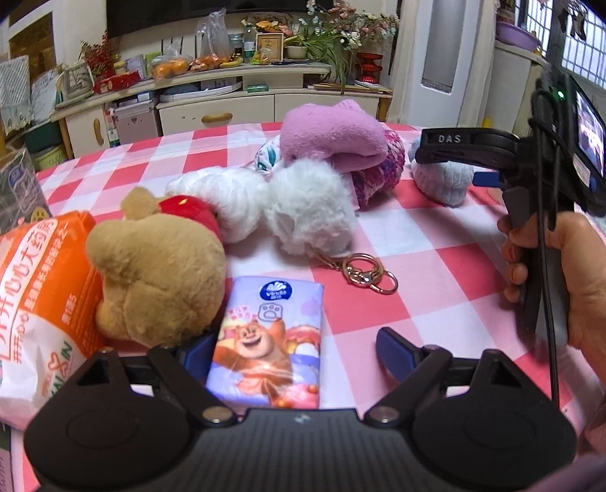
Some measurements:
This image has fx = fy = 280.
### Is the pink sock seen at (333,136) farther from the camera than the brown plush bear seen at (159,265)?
Yes.

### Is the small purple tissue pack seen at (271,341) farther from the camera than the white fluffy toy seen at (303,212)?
No.

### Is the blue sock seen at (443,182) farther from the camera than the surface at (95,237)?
Yes.

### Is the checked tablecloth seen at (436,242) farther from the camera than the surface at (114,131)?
No.

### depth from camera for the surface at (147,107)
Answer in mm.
It's 988 mm away.

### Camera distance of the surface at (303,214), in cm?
17.5 cm.

